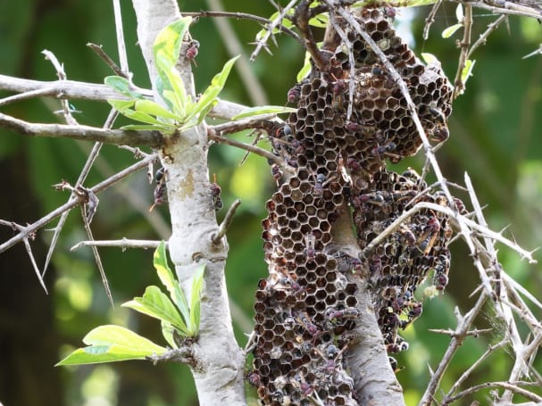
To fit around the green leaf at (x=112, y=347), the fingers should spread 0.5 inches.
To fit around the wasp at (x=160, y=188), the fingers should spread 0.2 inches.
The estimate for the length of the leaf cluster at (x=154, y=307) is 2.3 inches.
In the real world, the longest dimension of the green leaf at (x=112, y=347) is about 1.5 inches.
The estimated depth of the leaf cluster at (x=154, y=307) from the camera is 18.4 inches.
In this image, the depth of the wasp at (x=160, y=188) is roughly 20.4 inches.
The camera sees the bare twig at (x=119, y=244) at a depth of 19.2 inches.
